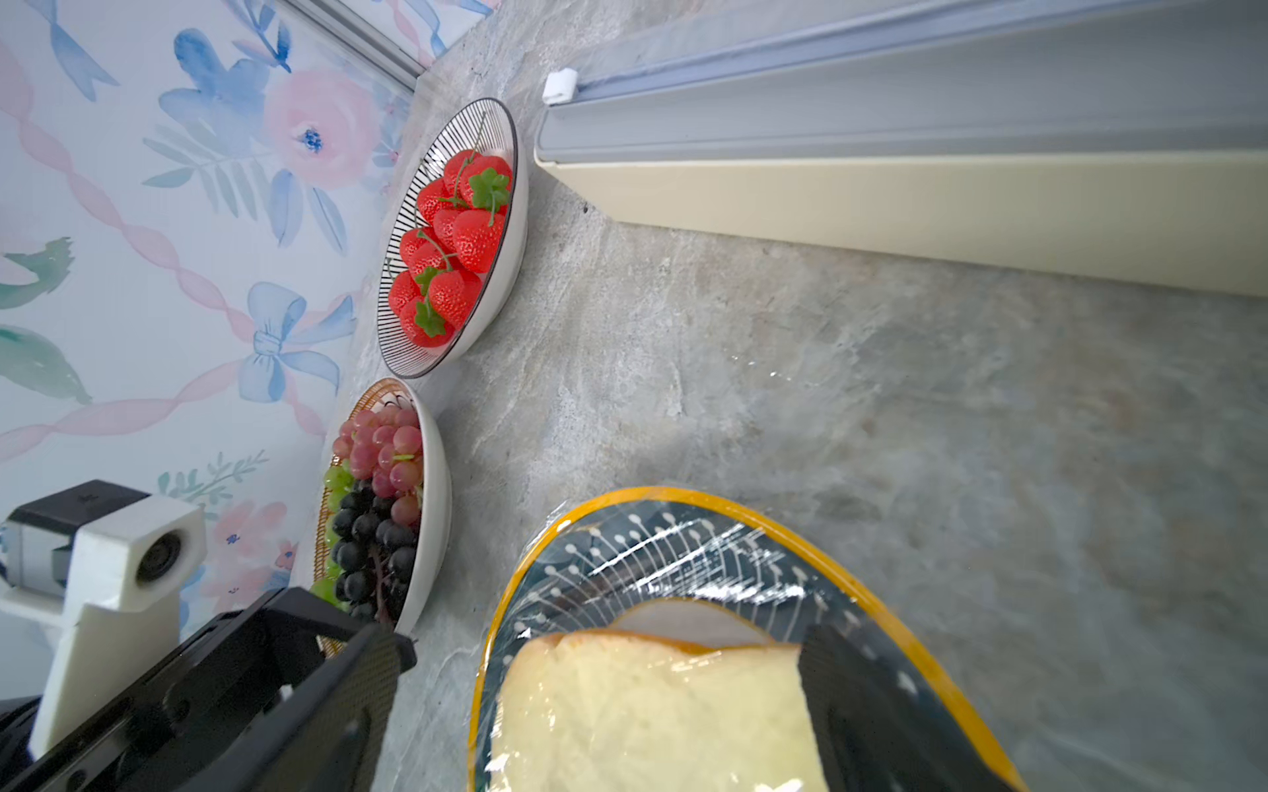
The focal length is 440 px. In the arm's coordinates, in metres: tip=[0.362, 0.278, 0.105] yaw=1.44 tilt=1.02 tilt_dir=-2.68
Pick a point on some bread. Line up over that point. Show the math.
Bread: pixel (623, 713)
Going straight down, the gripper lands at: (746, 620)
Error right in the picture: about -0.041 m
Error up in the picture: about -0.029 m
Picture right, in the arm's axes = (cos(yaw), sin(yaw)) = (cos(1.44), sin(1.44)) = (0.130, 0.991)
Picture up, in the arm's axes = (-sin(yaw), cos(yaw)) = (-0.991, 0.130)
Move = error right * picture right + error up * picture up = -0.041 * (0.130, 0.991) + (-0.029) * (-0.991, 0.130) = (0.023, -0.044) m
Goal = tip + move = (0.362, 0.278) + (0.023, -0.044) = (0.385, 0.234) m
Length of the move = sqrt(0.023^2 + (-0.044)^2) = 0.050 m
Lined up before moving (within 0.02 m)? 0.050 >= 0.02, so no
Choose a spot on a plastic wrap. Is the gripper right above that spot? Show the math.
Plastic wrap: pixel (662, 562)
Going straight down, the gripper lands at: (746, 620)
Error right in the picture: about -0.031 m
Error up in the picture: about 0.016 m
Picture right, in the arm's axes = (cos(yaw), sin(yaw)) = (cos(1.44), sin(1.44)) = (0.130, 0.991)
Picture up, in the arm's axes = (-sin(yaw), cos(yaw)) = (-0.991, 0.130)
Move = error right * picture right + error up * picture up = -0.031 * (0.130, 0.991) + 0.016 * (-0.991, 0.130) = (-0.020, -0.029) m
Goal = tip + move = (0.362, 0.278) + (-0.020, -0.029) = (0.342, 0.249) m
Length of the move = sqrt((-0.020)^2 + (-0.029)^2) = 0.035 m
Lined up (within 0.02 m)? 0.035 >= 0.02, so no
